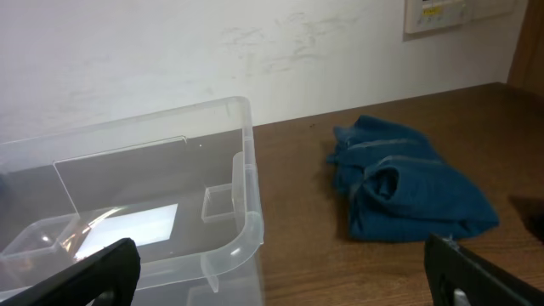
Is the container @ column 144, row 178 closer to the right or left edge of the photo? left
Which half, top or bottom, does the blue cloth @ column 414, row 199 occupy after the frame is given a three-quarter turn clockwise? top
